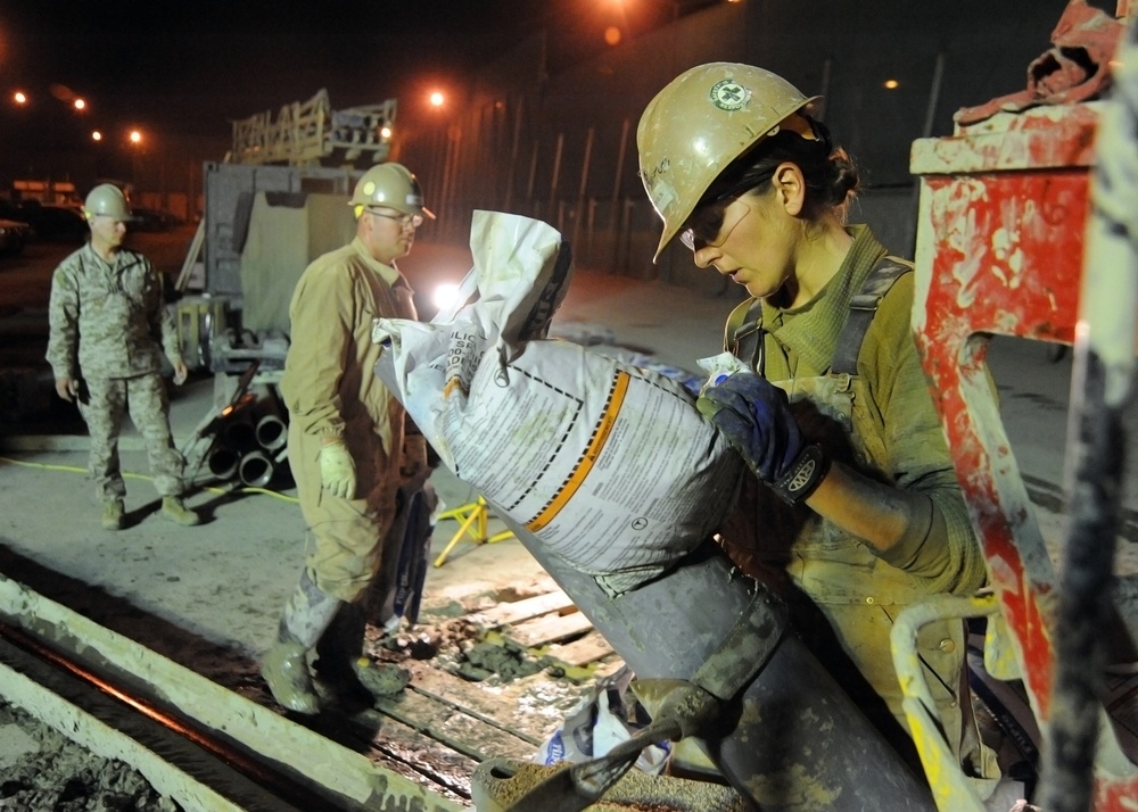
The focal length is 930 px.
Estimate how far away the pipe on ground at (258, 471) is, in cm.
692.2
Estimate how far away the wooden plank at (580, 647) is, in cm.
444.9
